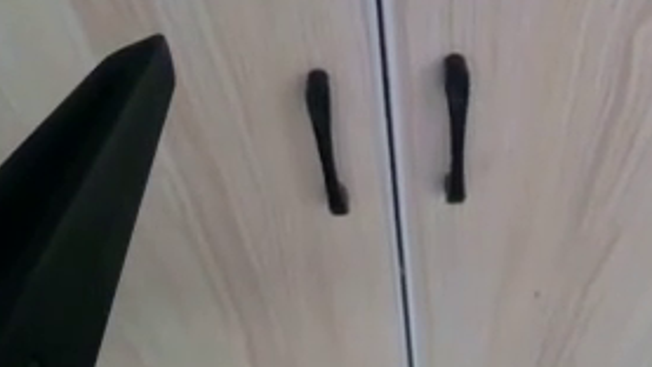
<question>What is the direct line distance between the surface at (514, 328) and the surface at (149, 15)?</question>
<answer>Approximately 46.5 cm</answer>
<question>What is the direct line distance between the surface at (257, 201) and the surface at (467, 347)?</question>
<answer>Approximately 31.7 cm</answer>
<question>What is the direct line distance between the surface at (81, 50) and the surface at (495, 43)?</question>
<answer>Approximately 20.7 cm</answer>
